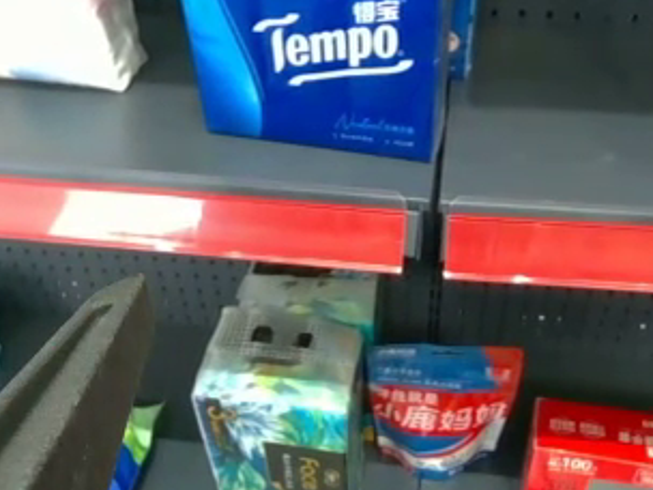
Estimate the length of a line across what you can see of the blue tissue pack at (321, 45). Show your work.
True size ≈ 16.0 cm
Edges: (192, 45), (447, 45)
Apparent size = 447 - 192 = 255 px
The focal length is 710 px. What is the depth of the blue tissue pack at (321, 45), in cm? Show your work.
Distance = focal length × true size / apparent size = 710 × 16.0 / 255 = 44.5 cm
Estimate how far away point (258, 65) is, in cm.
44.1
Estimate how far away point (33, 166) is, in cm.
44.7
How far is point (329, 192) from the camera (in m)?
0.431
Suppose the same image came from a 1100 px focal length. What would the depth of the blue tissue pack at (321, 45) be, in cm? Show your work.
Distance = focal length × true size / apparent size = 1100 × 16.0 / 255 = 69.0 cm
